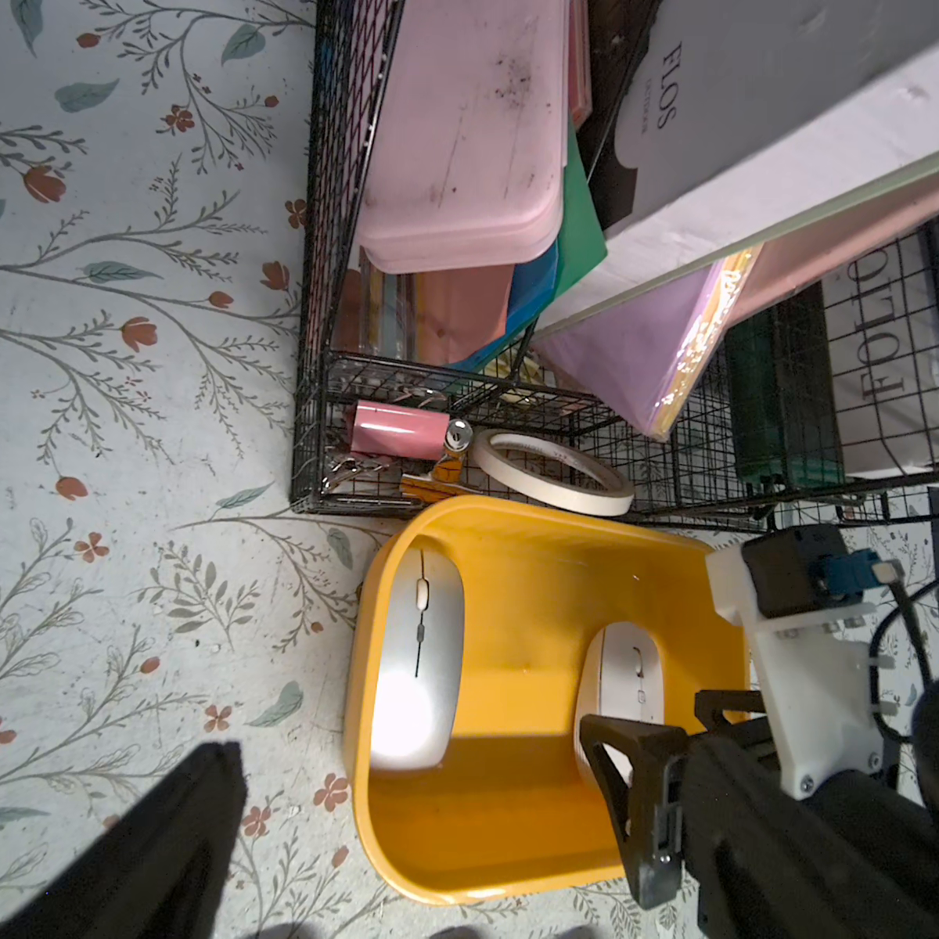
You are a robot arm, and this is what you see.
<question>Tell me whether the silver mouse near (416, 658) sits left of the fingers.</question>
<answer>yes</answer>
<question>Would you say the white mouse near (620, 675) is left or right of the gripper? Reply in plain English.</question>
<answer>To reach the white mouse near (620, 675), the hand has to go right.</answer>
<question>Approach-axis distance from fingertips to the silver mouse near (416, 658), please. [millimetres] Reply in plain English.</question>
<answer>The remaining forward travel before the fingers are even with the silver mouse near (416, 658) is 133 millimetres.</answer>
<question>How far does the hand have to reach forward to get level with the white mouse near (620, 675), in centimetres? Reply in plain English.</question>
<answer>The forward offset of the white mouse near (620, 675) from the gripper's fingertips along the tool axis is 17.3 centimetres.</answer>
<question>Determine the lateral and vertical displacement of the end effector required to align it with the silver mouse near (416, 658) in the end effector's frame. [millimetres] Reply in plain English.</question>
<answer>The alignment correction needed for the silver mouse near (416, 658) in the tool frame is 20 millimetres left and 111 millimetres down.</answer>
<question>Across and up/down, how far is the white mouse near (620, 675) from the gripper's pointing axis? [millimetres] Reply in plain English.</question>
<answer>To line the gripper up with the white mouse near (620, 675) in its own frame, it should move 102 millimetres right and 166 millimetres down.</answer>
